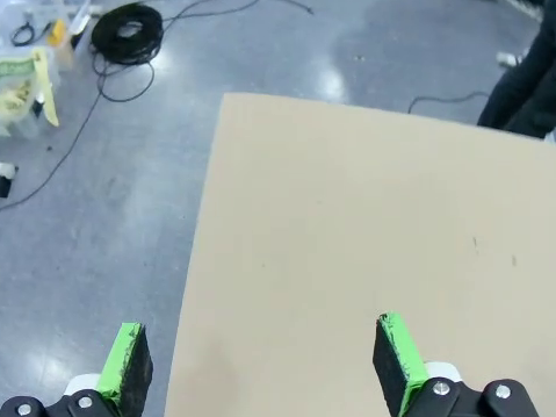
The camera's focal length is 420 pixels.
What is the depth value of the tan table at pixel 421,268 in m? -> 0.44 m
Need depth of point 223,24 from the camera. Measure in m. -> 1.81 m
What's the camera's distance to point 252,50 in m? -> 1.74 m
